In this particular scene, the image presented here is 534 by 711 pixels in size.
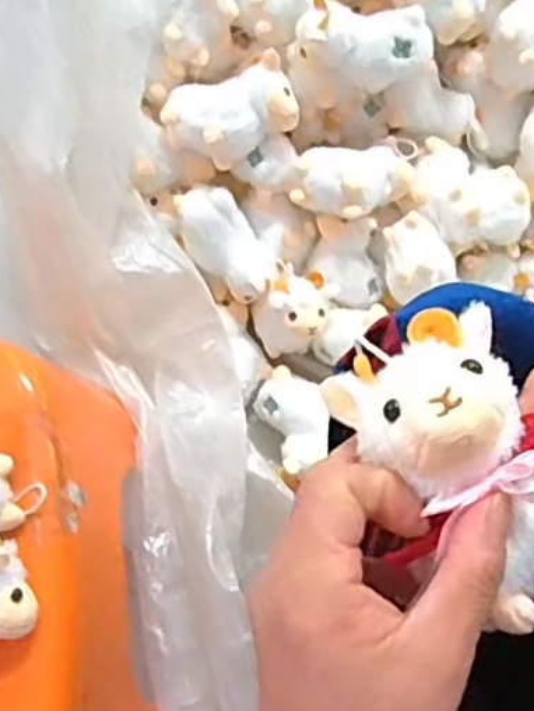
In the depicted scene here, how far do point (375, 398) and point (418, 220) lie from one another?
0.559 metres

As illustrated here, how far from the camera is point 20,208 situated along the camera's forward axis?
647 mm

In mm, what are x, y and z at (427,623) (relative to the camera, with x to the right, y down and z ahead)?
(51, 86, 256)

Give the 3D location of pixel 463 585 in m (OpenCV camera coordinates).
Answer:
(0.064, 0.075, 0.258)

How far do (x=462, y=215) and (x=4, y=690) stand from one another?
0.555 meters

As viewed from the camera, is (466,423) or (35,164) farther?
(35,164)

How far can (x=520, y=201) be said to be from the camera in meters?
0.783

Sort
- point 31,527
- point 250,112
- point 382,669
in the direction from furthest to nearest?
point 250,112 → point 31,527 → point 382,669

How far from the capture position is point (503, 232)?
2.589 ft

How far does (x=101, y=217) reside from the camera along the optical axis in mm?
696

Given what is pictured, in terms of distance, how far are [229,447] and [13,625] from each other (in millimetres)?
271

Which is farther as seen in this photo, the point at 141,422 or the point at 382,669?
the point at 141,422

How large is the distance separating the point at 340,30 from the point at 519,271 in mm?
303

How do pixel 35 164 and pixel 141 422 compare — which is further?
pixel 141 422

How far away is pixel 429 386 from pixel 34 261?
0.493 m

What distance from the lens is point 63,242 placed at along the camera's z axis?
26.09 inches

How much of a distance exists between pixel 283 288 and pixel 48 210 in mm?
236

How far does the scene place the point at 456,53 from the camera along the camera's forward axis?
84.7 centimetres

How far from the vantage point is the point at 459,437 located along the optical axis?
0.847 feet

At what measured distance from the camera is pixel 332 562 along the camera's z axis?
25.9 cm

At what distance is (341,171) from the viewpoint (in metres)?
0.784

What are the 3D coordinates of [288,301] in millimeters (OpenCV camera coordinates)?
(21, -51, 786)

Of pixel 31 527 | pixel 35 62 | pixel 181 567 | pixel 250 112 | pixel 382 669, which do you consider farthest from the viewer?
pixel 250 112
